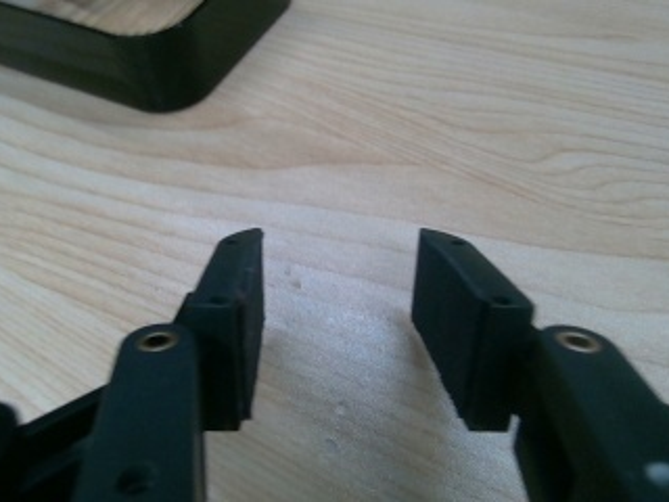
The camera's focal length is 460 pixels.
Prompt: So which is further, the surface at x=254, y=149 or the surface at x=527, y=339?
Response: surface at x=254, y=149

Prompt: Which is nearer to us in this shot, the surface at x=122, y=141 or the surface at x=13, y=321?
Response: surface at x=13, y=321

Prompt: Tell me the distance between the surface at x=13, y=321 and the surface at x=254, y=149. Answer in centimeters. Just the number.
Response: 8.7

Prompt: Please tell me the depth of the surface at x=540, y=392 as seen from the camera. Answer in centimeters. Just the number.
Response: 6.6

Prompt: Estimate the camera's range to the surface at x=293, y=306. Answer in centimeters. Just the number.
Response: 12.0

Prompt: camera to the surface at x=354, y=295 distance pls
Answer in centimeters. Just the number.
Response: 12.2

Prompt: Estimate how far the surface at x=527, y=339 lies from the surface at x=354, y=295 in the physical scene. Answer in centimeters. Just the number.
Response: 5.5

